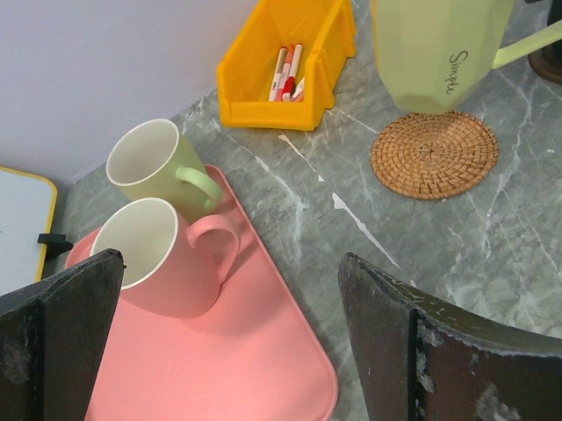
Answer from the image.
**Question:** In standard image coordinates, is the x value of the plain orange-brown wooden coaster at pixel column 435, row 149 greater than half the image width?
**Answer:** yes

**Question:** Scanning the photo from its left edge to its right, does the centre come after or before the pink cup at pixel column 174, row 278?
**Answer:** after

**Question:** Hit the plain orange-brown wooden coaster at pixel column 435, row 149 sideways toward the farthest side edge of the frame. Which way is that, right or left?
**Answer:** left

